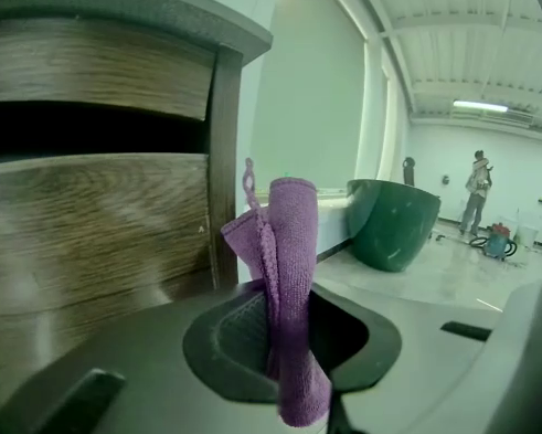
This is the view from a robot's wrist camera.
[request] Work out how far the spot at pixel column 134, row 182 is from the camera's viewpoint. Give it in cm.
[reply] About 7.1 cm
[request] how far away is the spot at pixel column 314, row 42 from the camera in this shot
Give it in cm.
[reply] About 82.0 cm
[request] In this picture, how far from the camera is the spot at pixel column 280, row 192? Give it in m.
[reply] About 0.097 m
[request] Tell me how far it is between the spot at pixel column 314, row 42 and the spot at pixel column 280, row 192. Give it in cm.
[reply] About 149.2 cm
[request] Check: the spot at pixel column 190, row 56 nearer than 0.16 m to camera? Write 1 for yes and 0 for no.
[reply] 1
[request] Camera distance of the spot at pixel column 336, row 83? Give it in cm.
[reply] About 113.1 cm
